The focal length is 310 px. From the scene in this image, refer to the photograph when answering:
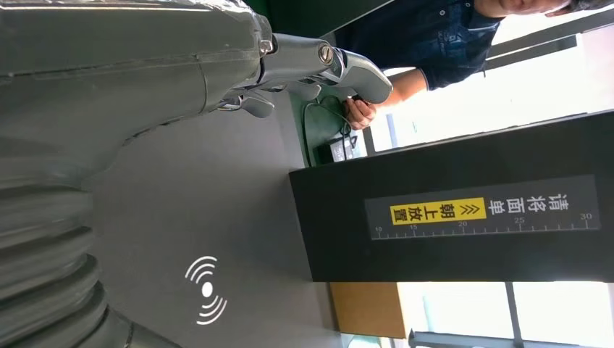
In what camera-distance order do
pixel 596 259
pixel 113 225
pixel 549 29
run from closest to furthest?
pixel 113 225 < pixel 596 259 < pixel 549 29

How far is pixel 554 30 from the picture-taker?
85.34 inches

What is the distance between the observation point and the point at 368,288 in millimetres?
460

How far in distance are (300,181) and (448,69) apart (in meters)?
0.81

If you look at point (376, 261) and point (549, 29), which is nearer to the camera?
point (376, 261)

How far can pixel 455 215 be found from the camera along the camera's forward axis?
0.32m

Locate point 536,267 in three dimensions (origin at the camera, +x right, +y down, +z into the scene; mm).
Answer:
(216, 86, 293)

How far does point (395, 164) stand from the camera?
0.34 m

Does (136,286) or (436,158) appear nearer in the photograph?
(136,286)

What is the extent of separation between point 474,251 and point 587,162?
0.12 metres

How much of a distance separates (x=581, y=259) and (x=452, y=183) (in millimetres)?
126

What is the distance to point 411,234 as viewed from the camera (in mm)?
344

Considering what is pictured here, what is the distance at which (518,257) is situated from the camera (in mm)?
299

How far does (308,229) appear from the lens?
407mm

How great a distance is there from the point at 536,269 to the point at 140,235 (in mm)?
345

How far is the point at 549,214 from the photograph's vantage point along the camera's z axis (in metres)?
0.28

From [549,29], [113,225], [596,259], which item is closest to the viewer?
[113,225]

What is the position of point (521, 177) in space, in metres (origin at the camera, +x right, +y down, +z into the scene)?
(0.200, 0.001, 0.290)

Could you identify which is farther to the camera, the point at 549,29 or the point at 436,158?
the point at 549,29

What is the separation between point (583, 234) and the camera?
27.3 cm

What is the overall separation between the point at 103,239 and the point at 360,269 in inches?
10.91

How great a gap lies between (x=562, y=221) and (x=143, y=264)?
34.9 cm

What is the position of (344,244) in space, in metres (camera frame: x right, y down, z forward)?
(0.044, 0.083, 0.384)
